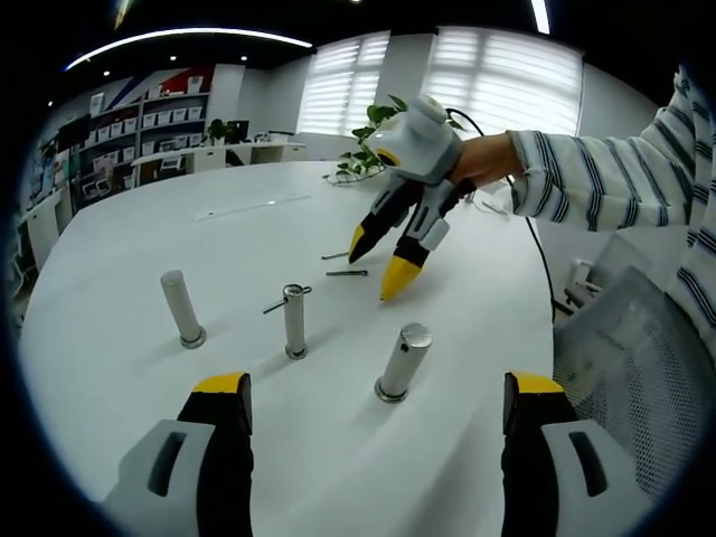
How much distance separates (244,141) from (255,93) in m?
2.362

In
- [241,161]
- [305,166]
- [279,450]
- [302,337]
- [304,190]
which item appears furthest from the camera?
[241,161]

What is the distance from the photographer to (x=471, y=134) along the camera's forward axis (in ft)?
6.387

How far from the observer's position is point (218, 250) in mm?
278

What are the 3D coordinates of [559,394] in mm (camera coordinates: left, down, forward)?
(-79, 51, 67)

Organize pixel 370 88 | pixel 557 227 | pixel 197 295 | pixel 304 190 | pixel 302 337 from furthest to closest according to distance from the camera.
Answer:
pixel 370 88 → pixel 557 227 → pixel 304 190 → pixel 197 295 → pixel 302 337

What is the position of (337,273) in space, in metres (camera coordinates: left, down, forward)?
(0.043, 0.000, 0.283)

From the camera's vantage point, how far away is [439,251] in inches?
15.96

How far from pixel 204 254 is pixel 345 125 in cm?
340.2

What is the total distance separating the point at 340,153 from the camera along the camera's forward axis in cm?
308.0

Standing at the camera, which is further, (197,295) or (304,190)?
(304,190)

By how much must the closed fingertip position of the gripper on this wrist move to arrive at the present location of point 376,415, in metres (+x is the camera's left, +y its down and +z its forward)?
(0.001, 0.040, 0.028)

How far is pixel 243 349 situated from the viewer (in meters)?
0.165

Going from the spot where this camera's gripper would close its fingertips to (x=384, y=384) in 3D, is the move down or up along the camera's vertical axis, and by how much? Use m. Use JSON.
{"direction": "down", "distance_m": 0.019}

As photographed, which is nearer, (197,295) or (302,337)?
(302,337)

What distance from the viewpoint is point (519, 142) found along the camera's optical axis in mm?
188

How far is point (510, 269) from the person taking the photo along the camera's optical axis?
0.414 meters

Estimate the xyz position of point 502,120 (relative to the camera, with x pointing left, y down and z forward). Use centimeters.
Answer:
(-126.7, -149.7, 170.0)

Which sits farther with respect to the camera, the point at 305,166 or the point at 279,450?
the point at 305,166

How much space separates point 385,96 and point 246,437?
10.580 ft

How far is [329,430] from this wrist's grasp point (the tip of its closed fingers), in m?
0.055

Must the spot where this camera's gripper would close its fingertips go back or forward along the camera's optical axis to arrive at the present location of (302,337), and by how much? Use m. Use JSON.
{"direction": "forward", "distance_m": 0.052}

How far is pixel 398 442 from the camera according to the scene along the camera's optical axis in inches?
5.02

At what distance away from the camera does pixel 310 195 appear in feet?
1.846

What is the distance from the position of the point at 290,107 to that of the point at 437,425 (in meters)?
4.933

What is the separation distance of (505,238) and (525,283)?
0.869 ft

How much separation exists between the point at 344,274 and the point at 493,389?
0.209m
